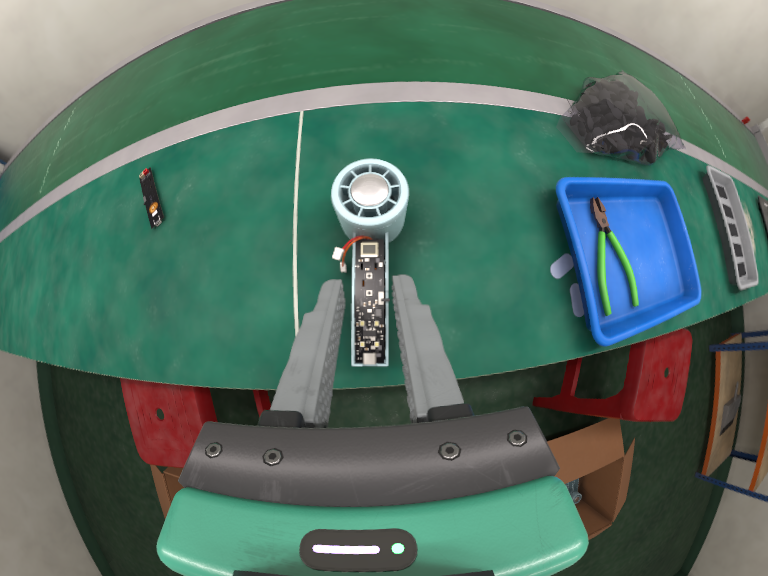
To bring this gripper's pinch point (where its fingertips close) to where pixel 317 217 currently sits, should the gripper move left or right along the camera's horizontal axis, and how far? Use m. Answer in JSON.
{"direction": "left", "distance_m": 0.049}

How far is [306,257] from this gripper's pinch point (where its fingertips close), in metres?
0.095

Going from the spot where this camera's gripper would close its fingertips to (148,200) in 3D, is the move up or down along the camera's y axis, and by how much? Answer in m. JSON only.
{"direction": "up", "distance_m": 0.102}

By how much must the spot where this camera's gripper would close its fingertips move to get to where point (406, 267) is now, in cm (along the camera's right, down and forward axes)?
(2.8, -1.8, 6.9)

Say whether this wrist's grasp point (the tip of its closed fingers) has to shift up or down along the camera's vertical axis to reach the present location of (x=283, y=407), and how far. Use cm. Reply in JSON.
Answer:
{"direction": "down", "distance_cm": 3.4}

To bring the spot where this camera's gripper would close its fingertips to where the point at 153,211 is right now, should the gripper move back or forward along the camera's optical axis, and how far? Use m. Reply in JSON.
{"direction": "forward", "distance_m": 0.076}

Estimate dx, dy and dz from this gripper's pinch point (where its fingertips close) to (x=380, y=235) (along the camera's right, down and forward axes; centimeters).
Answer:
(0.7, -4.0, 4.2)

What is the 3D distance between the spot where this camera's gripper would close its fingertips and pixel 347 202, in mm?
66

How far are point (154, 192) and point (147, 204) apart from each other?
16 millimetres

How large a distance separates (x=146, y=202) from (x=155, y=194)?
1.6 cm

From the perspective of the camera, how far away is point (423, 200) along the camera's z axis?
0.247 meters

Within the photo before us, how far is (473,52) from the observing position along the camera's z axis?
288 millimetres

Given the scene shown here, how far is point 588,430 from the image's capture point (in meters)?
0.694

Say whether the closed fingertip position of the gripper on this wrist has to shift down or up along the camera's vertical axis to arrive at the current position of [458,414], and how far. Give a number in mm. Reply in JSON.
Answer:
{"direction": "down", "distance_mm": 32}

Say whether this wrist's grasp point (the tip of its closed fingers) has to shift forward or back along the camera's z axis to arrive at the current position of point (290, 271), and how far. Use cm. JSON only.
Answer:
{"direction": "forward", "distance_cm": 6.9}

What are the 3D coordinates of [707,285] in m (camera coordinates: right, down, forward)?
(0.473, -0.004, 0.235)

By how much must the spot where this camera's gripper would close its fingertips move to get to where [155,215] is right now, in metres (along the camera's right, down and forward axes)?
(-0.241, -0.081, 0.075)

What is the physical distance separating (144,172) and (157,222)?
83 mm

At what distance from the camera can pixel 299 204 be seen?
0.247m

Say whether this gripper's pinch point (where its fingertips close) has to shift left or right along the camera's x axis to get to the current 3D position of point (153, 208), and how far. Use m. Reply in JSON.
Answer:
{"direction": "left", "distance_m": 0.247}
